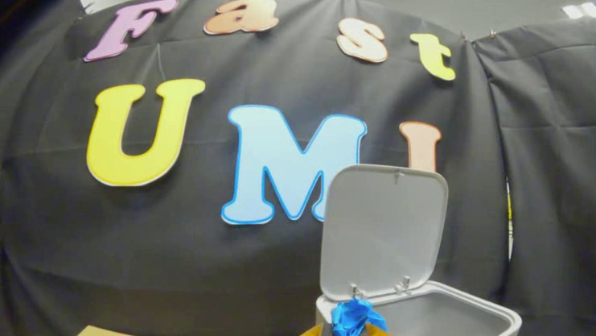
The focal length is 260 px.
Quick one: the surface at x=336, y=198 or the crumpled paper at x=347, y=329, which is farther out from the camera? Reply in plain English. Between the crumpled paper at x=347, y=329 and the surface at x=336, y=198, the one lying at greater depth is the surface at x=336, y=198.
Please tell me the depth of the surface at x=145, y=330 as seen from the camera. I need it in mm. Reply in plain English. The surface at x=145, y=330 sits 485 mm from the camera.
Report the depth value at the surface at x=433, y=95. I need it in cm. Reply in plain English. Seen from the camera, the surface at x=433, y=95 lies at a depth of 82.4 cm.
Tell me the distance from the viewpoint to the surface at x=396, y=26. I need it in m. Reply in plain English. The camera sees the surface at x=396, y=26 at a depth of 0.849 m.
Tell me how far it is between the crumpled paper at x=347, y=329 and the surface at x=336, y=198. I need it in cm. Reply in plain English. The estimated distance from the surface at x=336, y=198 to the crumpled paper at x=347, y=329 is 22.9 cm.
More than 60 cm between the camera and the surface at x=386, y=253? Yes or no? no
